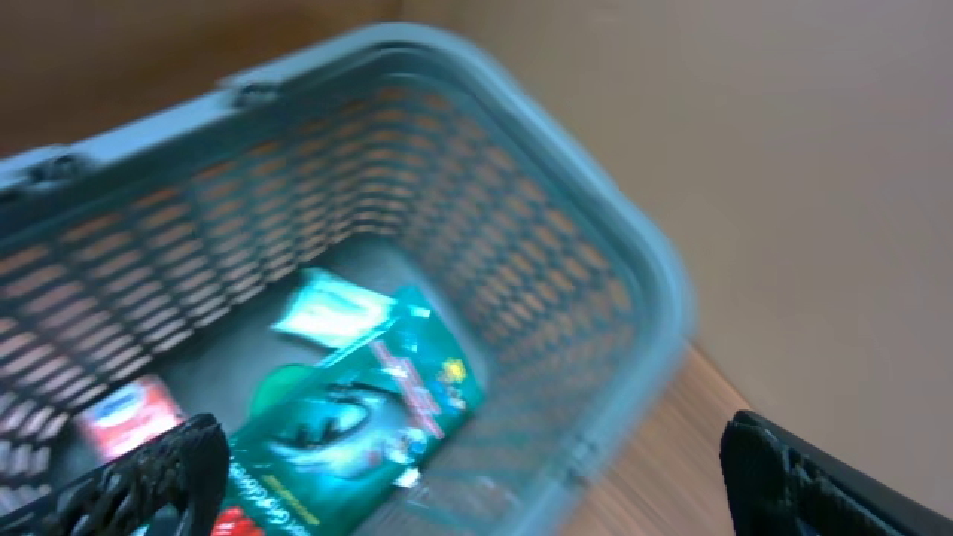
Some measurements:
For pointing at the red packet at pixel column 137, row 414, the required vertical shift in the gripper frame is down.
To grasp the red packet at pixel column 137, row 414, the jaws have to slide left.
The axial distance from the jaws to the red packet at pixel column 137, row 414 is 22.1 centimeters.
